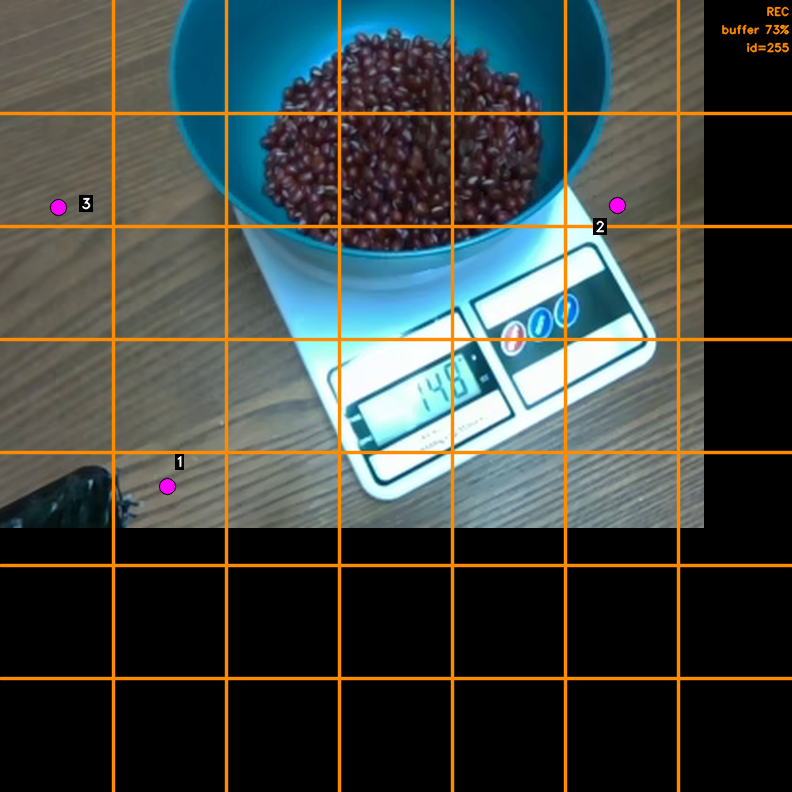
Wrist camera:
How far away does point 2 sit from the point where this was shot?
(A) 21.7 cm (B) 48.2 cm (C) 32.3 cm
(C)

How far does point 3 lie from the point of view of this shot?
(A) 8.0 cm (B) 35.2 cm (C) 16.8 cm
(B)

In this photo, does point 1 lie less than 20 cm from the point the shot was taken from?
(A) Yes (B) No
(B)

